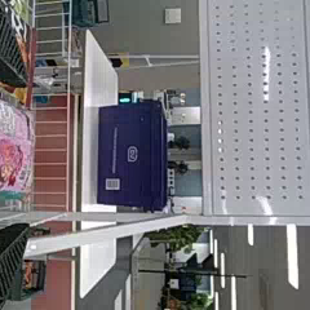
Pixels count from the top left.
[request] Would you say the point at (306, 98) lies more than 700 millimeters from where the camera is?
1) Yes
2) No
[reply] 2
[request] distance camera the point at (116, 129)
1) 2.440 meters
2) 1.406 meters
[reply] 2
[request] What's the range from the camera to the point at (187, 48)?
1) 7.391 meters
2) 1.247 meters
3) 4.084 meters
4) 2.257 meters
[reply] 4
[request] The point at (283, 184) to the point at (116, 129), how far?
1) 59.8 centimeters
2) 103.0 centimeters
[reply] 2
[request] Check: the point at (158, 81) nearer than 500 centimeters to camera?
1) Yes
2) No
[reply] 1
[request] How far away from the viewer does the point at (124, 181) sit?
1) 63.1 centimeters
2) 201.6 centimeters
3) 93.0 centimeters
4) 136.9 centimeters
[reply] 4
